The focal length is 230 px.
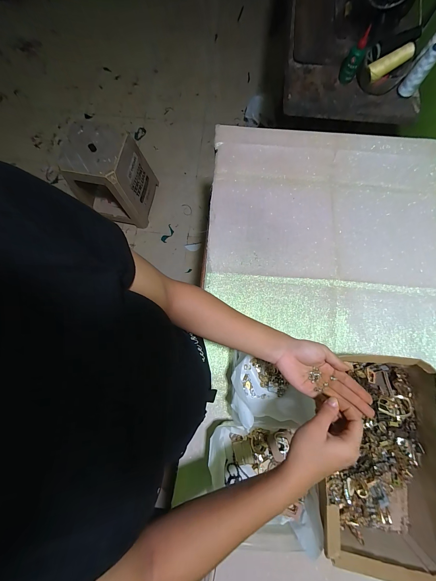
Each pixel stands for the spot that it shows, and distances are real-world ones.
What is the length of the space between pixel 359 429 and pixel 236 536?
190 mm

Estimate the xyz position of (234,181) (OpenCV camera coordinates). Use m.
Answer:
(0.046, -0.299, 0.642)

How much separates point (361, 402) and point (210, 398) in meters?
0.24

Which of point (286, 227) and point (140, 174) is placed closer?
point (286, 227)

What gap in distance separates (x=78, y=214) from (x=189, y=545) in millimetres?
375

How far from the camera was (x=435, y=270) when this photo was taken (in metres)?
0.58

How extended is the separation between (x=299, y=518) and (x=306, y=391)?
11.80 inches

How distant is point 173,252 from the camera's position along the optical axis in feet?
4.70

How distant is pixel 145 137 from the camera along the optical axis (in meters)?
1.62

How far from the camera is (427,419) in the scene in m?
0.44

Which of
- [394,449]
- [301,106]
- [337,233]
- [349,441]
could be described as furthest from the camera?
[301,106]

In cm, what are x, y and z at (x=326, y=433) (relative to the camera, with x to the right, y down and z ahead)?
(13.2, 17.4, 28.6)

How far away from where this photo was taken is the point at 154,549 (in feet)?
0.85

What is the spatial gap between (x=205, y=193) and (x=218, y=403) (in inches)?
49.13

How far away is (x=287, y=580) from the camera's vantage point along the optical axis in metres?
0.46

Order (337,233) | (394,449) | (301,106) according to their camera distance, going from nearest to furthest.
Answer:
(394,449), (337,233), (301,106)

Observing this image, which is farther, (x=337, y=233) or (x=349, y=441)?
(x=337, y=233)

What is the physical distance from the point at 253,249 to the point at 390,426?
1.538 ft

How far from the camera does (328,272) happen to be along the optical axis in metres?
0.58

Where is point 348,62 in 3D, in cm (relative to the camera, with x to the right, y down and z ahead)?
(36.8, -64.3, 65.8)

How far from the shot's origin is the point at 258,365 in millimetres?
531

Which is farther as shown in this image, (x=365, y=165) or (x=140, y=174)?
(x=140, y=174)

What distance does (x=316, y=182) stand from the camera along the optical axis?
2.087 ft
